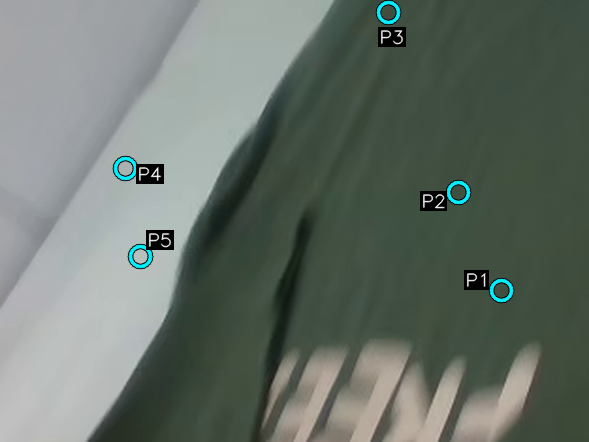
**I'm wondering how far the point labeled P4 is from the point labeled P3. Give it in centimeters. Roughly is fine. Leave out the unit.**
35

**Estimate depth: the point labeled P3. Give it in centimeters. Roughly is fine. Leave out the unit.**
68

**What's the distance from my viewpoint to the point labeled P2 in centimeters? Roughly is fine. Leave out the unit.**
49

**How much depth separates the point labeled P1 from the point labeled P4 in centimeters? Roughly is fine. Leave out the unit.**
54

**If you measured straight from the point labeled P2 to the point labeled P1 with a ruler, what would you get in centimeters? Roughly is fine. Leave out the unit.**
8

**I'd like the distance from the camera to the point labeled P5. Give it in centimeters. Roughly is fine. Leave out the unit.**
79

